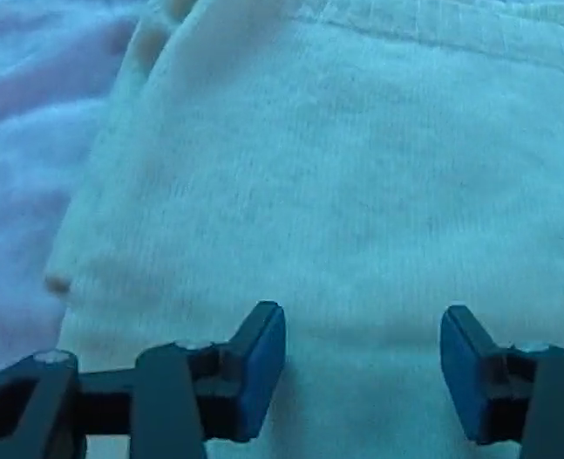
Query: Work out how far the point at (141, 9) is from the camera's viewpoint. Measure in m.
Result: 0.278
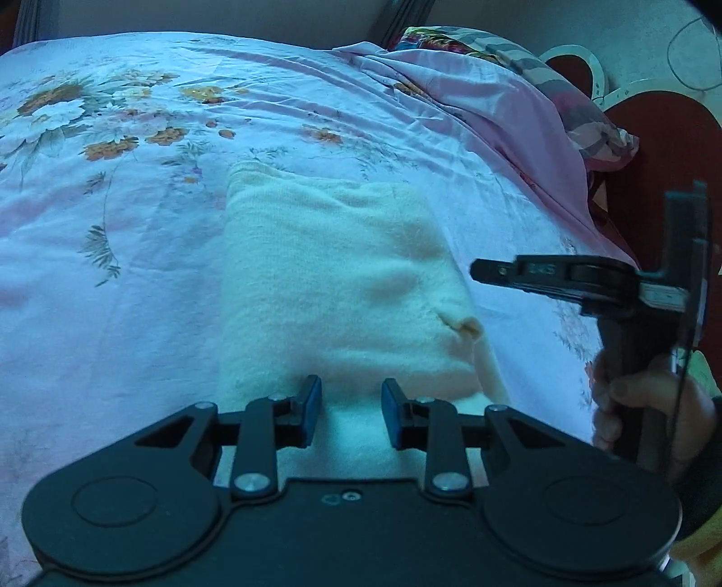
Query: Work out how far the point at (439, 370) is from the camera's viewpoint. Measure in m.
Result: 0.181
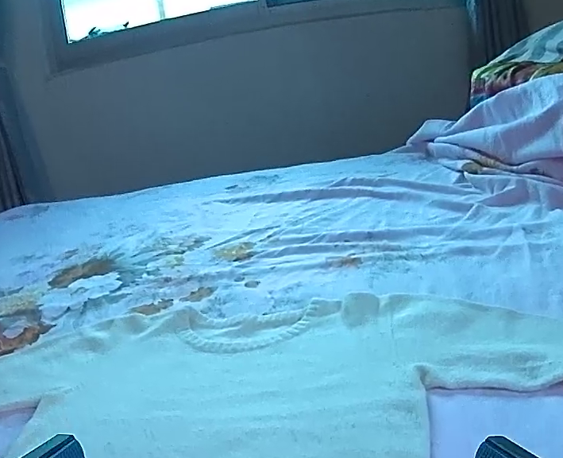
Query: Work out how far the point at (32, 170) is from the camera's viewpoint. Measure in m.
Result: 2.205
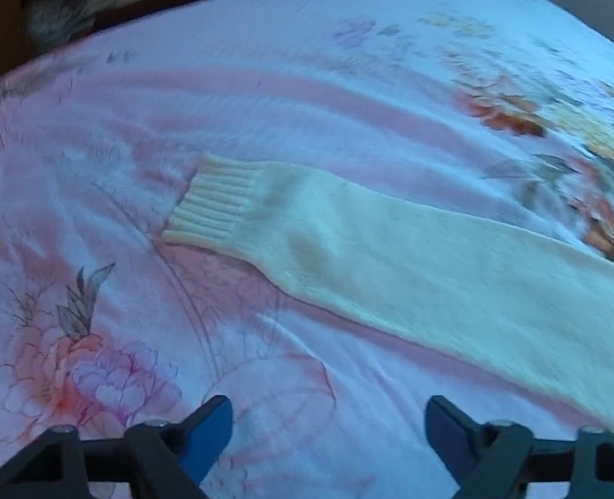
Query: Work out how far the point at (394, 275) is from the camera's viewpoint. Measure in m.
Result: 0.232
